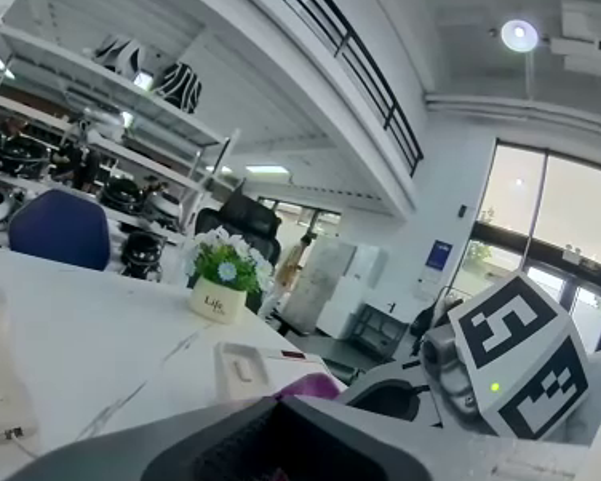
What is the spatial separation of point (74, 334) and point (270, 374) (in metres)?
0.258

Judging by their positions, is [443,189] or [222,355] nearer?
[222,355]

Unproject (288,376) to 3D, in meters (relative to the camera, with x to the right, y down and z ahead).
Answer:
(-0.012, 0.158, 0.254)

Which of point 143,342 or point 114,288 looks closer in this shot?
point 143,342

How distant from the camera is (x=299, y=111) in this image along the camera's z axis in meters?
2.882

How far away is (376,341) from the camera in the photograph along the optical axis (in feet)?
11.669

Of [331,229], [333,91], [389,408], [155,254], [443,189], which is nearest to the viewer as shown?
[389,408]

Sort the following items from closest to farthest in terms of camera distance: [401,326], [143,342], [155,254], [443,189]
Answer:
[143,342], [155,254], [401,326], [443,189]

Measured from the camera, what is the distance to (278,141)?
384.9cm

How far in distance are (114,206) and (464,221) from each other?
4.375m

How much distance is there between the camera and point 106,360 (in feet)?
0.685

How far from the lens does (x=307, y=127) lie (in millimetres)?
3171

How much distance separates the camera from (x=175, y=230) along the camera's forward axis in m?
1.756

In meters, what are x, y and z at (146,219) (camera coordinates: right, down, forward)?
(-1.126, -0.179, 1.586)

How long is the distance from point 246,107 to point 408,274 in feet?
11.322

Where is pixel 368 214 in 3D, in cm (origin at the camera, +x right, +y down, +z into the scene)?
(126.8, -48.9, 450.8)

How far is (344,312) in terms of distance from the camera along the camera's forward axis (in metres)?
3.790

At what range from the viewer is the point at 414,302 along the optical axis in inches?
137.96

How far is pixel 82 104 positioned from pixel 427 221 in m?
4.633

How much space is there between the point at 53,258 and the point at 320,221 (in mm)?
4759

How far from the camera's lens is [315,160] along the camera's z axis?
4.063 meters

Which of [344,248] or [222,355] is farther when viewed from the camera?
[344,248]

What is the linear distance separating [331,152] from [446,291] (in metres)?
2.647
